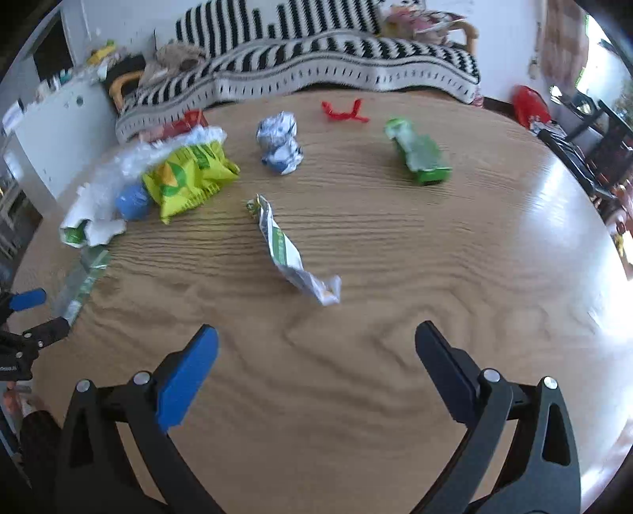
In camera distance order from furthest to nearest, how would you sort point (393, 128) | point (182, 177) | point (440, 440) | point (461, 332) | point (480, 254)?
point (393, 128), point (182, 177), point (480, 254), point (461, 332), point (440, 440)

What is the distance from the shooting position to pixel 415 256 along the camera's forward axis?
15.3 centimetres

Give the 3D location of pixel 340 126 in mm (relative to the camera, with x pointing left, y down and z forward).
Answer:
(-27, -160, 262)

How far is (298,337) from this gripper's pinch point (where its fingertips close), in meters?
0.015

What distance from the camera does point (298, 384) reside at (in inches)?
4.63

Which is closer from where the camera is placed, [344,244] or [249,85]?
[344,244]

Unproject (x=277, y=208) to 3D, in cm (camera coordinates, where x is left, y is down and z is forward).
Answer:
(3.3, -4.1, 19.2)

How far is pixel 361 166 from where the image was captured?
21.3 centimetres

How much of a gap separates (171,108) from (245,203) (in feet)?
3.183

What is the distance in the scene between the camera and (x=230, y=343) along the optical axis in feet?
0.438

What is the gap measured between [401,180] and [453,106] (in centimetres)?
25.5

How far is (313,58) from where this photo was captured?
2.126 feet

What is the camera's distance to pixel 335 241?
0.167 meters

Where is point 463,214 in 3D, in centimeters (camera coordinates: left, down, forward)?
(-11.7, -3.6, 16.9)

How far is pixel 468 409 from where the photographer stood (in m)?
0.057

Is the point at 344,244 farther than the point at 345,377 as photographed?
Yes

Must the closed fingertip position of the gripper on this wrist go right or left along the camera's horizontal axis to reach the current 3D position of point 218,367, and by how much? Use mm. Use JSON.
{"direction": "left", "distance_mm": 60}

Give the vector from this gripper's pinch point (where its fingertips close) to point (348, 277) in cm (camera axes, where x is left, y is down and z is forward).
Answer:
(-1.8, -2.5, 2.1)

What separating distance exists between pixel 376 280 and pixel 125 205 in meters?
0.243

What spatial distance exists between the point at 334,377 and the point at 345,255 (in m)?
0.078

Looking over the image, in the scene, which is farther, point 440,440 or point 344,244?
point 344,244

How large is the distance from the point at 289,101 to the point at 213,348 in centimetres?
37.5

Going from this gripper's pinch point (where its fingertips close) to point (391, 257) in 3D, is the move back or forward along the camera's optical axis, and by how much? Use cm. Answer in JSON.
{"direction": "forward", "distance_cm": 2.6}

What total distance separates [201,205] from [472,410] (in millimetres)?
243

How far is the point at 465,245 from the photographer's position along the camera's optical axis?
0.154 metres

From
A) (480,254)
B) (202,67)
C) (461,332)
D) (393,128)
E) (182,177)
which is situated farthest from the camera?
(202,67)

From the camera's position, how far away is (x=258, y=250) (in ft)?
0.557
